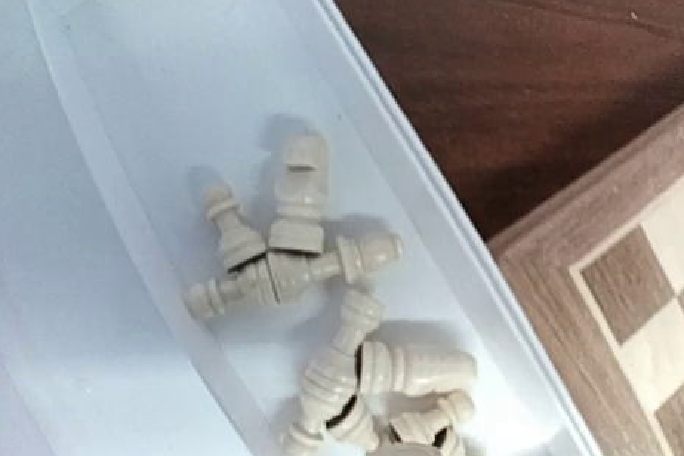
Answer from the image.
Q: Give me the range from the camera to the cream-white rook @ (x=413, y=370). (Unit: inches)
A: 6.0 in, roughly.
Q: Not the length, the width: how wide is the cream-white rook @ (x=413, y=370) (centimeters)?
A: Around 1.6 cm, I'd say.
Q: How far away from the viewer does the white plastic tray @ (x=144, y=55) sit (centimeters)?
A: Roughly 15.6 cm.
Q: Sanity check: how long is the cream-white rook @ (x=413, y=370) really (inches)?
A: Approximately 1.4 in.
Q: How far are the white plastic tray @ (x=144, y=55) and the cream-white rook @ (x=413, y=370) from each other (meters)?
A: They're about 0.144 m apart.
